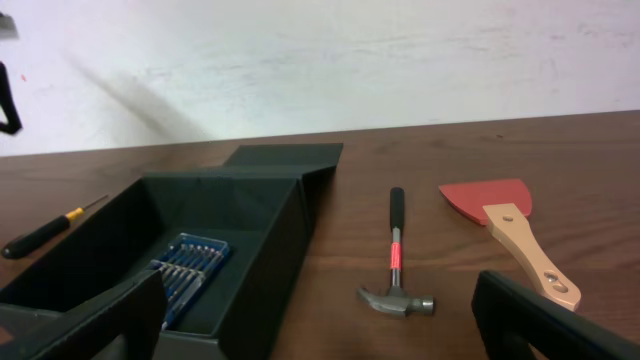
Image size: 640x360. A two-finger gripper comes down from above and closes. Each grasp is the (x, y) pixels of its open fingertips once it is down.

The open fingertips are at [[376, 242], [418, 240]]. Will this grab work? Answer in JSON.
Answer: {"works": true}

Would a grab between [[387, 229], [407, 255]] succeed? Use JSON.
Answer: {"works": false, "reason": "slips"}

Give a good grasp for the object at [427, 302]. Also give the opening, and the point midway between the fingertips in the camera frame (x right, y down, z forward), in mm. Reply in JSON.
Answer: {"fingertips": [[381, 242], [413, 241]], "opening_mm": 33, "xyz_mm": [84, 67, 341]}

